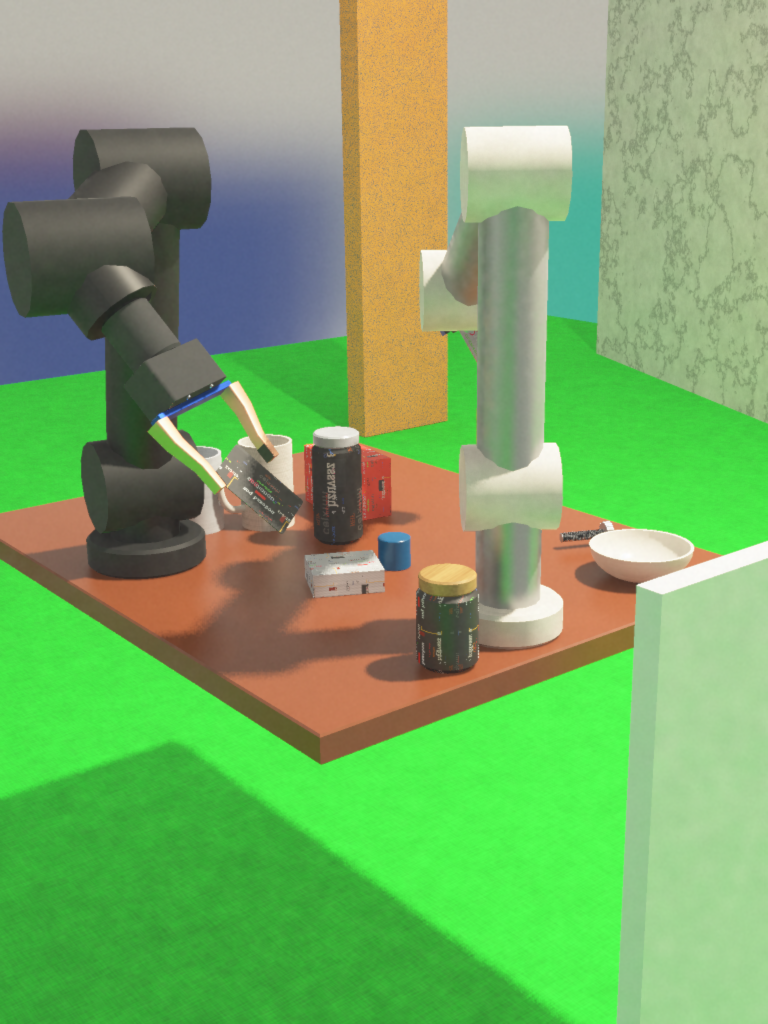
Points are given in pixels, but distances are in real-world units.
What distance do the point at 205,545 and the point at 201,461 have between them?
1.265 feet

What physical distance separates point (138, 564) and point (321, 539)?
0.779 feet

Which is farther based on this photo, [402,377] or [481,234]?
[402,377]

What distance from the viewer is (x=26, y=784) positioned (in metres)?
2.34

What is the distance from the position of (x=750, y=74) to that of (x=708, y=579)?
14.555ft

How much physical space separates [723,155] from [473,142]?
4.13 m

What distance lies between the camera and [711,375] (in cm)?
523.8

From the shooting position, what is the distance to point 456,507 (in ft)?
5.82

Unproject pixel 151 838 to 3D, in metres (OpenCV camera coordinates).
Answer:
(-0.384, 0.539, 2.164)

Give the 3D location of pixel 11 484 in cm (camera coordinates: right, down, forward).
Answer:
(-120.1, -8.9, 422.2)

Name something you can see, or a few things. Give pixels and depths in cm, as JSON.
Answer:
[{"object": "box", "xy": [344, 574], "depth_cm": 145.2}, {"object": "bowl", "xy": [640, 550], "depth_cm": 154.8}]

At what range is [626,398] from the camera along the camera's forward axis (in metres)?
5.31

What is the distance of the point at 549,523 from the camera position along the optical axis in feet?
4.25

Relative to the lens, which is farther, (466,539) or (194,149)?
(466,539)

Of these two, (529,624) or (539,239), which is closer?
(539,239)

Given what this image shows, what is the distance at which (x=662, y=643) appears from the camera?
785 mm

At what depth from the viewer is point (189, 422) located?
16.464 feet

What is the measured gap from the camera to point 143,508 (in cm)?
151.0
